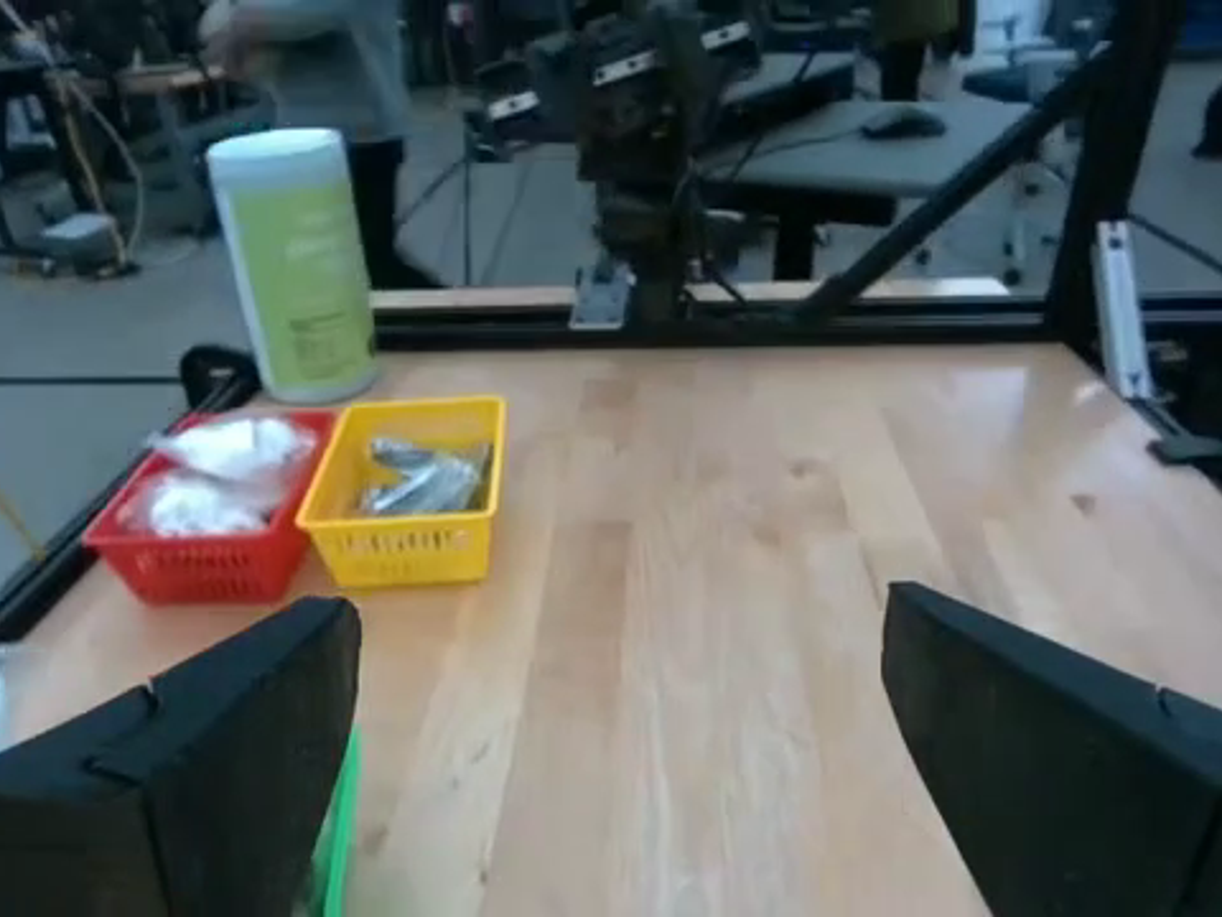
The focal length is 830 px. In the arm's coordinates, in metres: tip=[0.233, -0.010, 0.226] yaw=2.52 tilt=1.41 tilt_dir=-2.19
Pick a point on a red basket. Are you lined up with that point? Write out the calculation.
Red basket: at (207, 533)
Spot straight below the gripper: below the picture
Error right in the picture ~ -0.207 m
Error up in the picture ~ 0.299 m
Picture right, in the arm's axes = (cos(yaw), sin(yaw)) = (cos(2.52), sin(2.52)) = (-0.813, 0.582)
Picture up, in the arm's axes = (-sin(yaw), cos(yaw)) = (-0.582, -0.813)
Move = error right * picture right + error up * picture up = -0.207 * (-0.813, 0.582) + 0.299 * (-0.582, -0.813) = (-0.006, -0.364) m
Target = tip + move = (0.233, -0.010) + (-0.006, -0.364) = (0.227, -0.374) m
Distance to move = sqrt((-0.006)**2 + (-0.364)**2) = 0.364 m
Lined up (within 0.02 m)? 0.364 >= 0.02, so no
